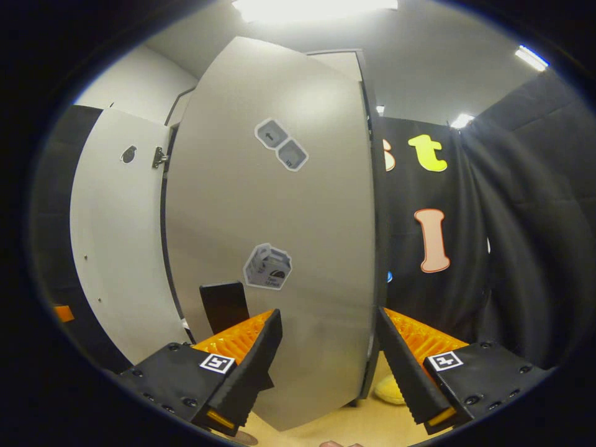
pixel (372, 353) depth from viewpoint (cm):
26.8
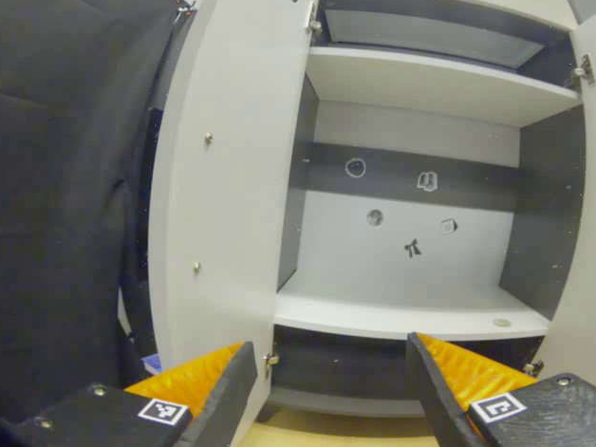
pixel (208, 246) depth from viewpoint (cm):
22.2
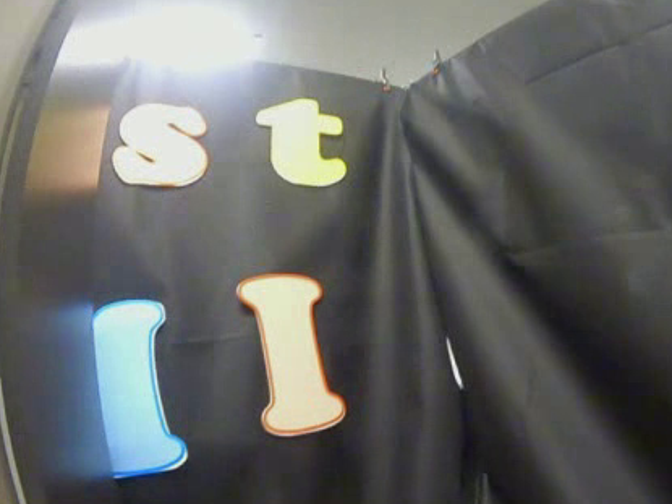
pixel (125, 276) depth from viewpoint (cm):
79.1
